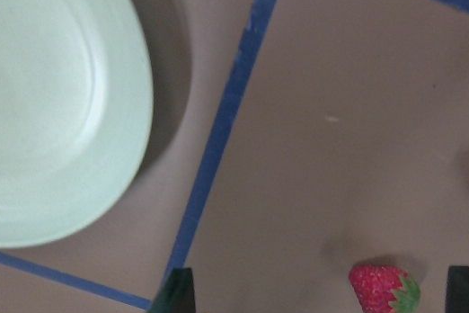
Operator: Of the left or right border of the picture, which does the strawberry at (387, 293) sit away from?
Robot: Left
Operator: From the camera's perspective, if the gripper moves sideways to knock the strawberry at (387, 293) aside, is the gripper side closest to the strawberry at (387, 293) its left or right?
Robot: Right
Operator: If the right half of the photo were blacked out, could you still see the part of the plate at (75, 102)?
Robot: Yes
